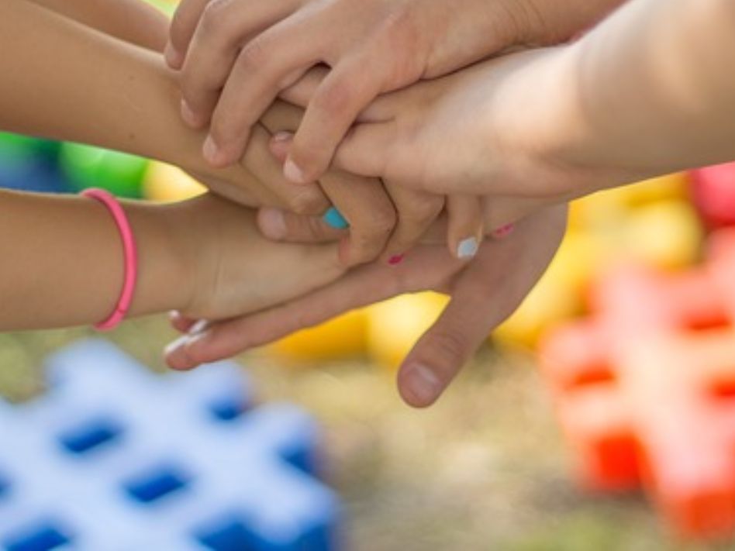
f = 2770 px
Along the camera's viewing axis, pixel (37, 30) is 113.1 cm out.
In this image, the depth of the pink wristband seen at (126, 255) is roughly 116.2 cm.
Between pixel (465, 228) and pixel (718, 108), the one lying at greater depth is pixel (465, 228).
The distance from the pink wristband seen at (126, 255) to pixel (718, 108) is 34.4 cm.
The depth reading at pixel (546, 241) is 124.5 cm.
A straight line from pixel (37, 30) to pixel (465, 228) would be 19.4 cm long.
